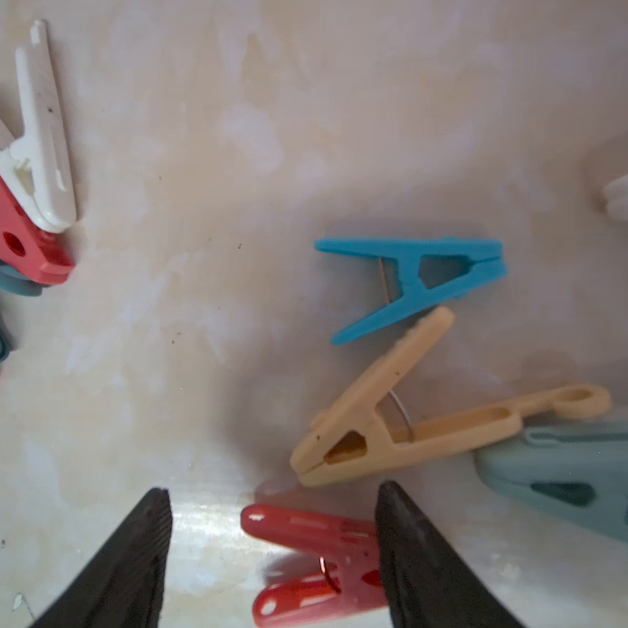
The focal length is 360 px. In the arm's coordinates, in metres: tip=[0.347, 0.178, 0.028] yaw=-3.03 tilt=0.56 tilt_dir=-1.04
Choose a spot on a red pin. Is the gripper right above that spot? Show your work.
Red pin: at (355, 576)
Where the gripper would land: (294, 480)
Error right in the image ≈ 0.020 m
Error up in the image ≈ -0.020 m
Image right, in the arm's axes = (cos(yaw), sin(yaw)) = (cos(-3.03), sin(-3.03)) = (-0.994, -0.111)
Image up, in the arm's axes = (-sin(yaw), cos(yaw)) = (0.111, -0.994)
Move = error right × image right + error up × image up = 0.020 × (-0.994, -0.111) + (-0.020) × (0.111, -0.994) = (-0.022, 0.018) m
New position = tip + move = (0.347, 0.178) + (-0.022, 0.018) = (0.325, 0.196) m
Distance to move = √((-0.022)² + 0.018²) = 0.028 m
Lined up (within 0.02 m)? 0.028 ≥ 0.02, so no
